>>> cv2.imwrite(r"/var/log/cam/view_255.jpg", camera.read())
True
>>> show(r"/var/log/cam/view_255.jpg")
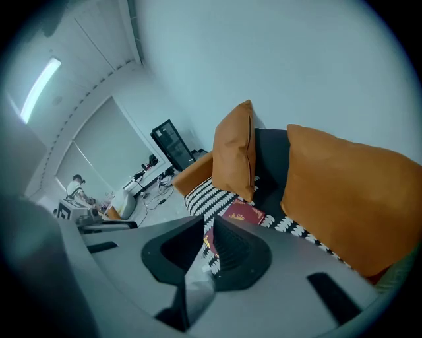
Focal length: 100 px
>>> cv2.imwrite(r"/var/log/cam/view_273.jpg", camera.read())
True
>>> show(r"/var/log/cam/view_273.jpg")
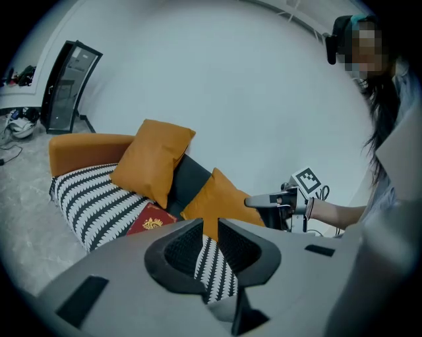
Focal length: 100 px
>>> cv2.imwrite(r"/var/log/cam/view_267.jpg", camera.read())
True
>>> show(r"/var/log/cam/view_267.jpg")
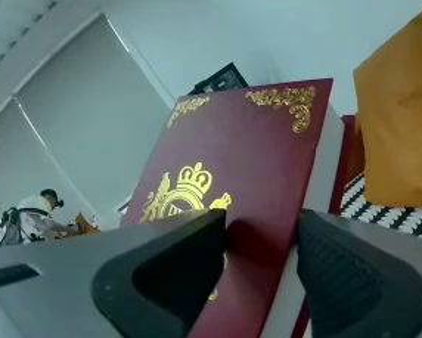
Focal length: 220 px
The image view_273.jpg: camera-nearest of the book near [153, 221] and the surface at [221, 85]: The book near [153, 221].
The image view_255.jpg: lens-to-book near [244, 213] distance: 16.6 inches.
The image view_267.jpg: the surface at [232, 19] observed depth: 69.3 inches.
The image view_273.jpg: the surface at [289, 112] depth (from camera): 20.8 inches.
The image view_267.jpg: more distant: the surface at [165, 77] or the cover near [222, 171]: The surface at [165, 77].
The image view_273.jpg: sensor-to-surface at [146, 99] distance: 26.2 inches.
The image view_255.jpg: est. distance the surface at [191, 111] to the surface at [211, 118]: 20.5 inches.
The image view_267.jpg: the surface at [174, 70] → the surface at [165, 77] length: 5.0 inches.
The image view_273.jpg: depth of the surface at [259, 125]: 23.3 inches.
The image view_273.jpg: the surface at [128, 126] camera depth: 29.2 inches.
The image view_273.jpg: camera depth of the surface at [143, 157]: 17.5 inches.
